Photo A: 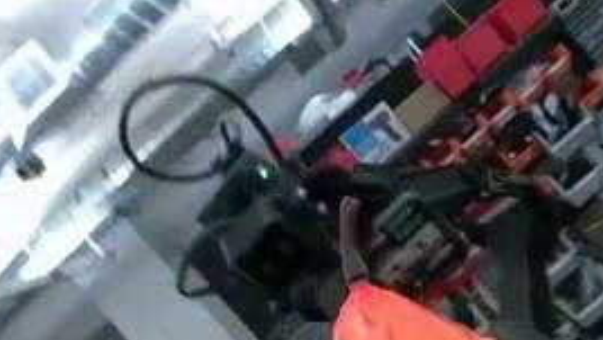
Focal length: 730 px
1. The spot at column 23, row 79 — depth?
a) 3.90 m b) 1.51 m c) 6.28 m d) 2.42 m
a
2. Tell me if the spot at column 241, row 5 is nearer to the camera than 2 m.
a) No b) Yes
a
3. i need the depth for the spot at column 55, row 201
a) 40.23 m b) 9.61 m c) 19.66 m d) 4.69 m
d
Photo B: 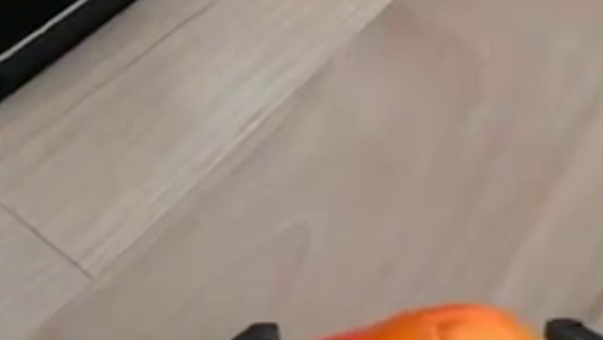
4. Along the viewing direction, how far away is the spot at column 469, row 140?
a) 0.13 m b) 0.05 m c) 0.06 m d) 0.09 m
a
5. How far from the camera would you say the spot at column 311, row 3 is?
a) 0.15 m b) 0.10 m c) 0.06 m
a
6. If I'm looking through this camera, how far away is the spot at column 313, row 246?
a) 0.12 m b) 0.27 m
a
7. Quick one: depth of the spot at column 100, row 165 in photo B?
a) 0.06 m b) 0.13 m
b
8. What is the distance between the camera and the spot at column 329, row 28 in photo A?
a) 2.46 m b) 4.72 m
b
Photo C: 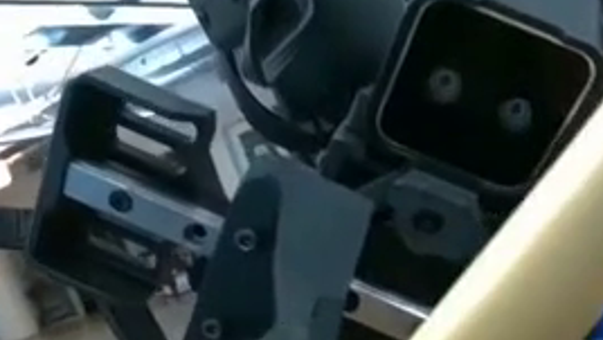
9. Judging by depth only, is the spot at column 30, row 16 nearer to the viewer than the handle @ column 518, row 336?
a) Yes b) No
b
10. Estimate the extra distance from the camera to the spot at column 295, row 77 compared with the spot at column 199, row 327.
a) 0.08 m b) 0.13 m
a
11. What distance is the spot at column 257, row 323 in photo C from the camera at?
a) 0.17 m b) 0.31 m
a
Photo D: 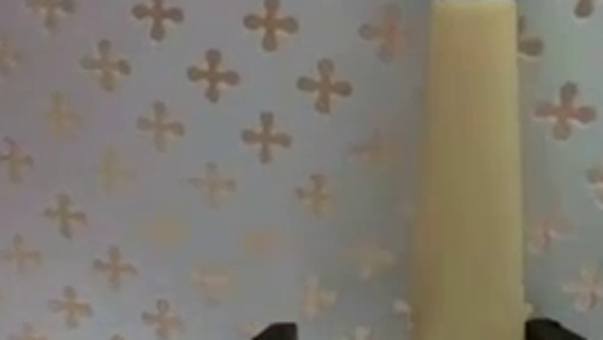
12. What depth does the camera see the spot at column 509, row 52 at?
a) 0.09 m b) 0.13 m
a
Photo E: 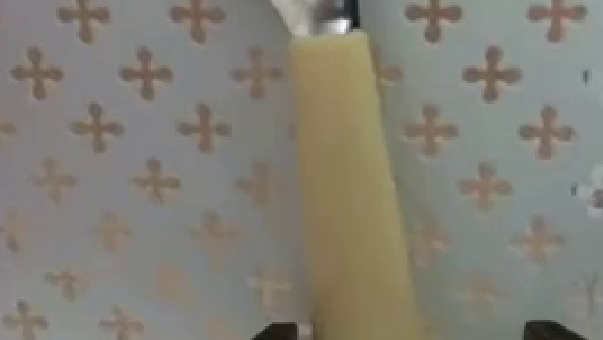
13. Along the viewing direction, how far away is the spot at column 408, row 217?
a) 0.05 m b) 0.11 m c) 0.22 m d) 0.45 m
b
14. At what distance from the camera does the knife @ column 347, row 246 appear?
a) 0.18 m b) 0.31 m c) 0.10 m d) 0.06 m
c
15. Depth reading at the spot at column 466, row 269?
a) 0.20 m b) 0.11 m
b
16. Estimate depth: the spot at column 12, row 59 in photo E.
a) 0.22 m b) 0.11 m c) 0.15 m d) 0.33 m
b
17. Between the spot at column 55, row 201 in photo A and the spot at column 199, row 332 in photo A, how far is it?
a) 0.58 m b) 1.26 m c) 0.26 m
b
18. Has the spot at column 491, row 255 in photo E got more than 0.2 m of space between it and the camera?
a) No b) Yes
a
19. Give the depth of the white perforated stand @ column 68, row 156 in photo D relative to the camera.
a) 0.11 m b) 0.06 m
a
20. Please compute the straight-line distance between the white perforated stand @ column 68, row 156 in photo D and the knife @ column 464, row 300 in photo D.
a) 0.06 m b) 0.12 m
a
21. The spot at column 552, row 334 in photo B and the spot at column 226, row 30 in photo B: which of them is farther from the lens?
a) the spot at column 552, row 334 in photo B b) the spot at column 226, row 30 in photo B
b
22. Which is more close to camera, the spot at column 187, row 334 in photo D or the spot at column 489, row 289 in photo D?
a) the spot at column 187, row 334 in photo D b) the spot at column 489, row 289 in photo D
b
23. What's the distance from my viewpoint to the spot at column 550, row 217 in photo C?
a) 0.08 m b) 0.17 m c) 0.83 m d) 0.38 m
a
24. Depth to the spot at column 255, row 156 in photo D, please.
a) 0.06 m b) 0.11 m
b
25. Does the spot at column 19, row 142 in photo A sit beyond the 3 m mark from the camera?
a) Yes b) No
a
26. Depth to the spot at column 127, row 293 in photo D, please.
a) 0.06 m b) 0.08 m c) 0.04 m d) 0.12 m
d
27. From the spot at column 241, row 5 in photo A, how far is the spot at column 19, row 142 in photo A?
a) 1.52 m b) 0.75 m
a
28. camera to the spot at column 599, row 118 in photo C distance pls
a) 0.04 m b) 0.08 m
b
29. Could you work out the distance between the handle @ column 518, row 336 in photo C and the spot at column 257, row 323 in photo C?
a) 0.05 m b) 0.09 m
b
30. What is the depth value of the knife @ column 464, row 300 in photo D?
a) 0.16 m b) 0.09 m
b
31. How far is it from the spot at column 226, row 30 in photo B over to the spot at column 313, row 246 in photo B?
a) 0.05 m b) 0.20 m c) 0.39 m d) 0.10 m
a
